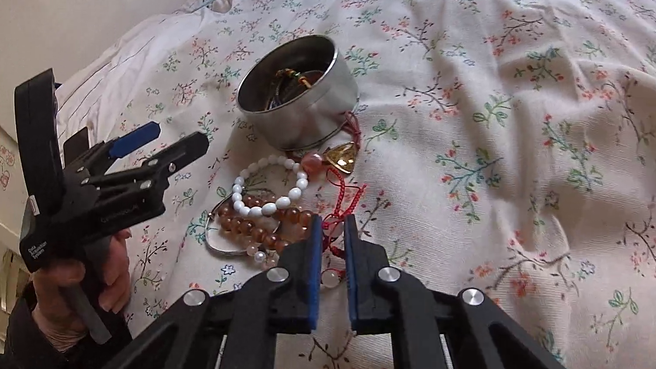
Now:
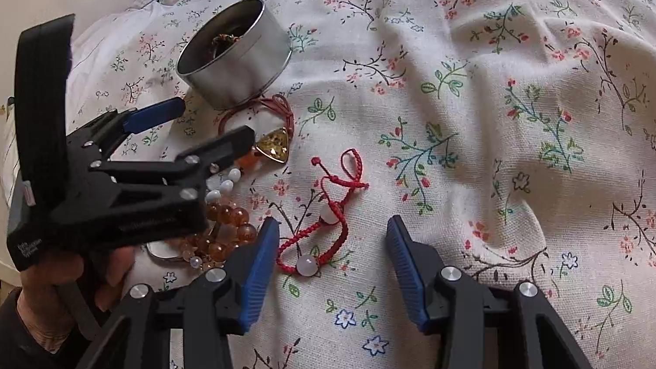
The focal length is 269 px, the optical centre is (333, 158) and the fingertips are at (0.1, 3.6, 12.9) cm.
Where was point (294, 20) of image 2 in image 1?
[354, 42]
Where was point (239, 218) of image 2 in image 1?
[307, 220]
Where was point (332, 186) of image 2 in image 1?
[395, 196]
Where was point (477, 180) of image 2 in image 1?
[517, 197]
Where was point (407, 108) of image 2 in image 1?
[460, 134]
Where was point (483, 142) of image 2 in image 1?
[523, 166]
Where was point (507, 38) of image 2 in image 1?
[545, 77]
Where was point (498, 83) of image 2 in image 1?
[537, 118]
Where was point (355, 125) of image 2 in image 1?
[415, 145]
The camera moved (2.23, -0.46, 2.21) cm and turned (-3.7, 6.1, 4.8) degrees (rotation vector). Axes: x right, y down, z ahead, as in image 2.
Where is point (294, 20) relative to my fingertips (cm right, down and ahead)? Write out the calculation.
Match in image 1: (354, 42)
Lens distortion: too large to triangulate
Depth by eye ≈ 24.0 cm
Right of the camera ≈ -3.9 cm
Down from the camera ≈ -13.7 cm
Offset = (right, down, depth) − fingertips = (-3.9, -13.7, 24.0) − (0.1, 3.6, 12.9) = (-4.0, -17.3, 11.1) cm
Between the fingers? no
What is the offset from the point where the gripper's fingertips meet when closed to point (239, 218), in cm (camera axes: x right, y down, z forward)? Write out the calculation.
Match in image 1: (307, 220)
Lens distortion: too large to triangulate
Depth by eye ≈ 14.6 cm
Right of the camera ≈ -5.4 cm
Down from the camera ≈ 3.5 cm
Offset = (right, down, depth) − fingertips = (-5.4, 3.5, 14.6) − (0.1, 3.6, 12.9) = (-5.5, -0.1, 1.7) cm
Between the fingers? no
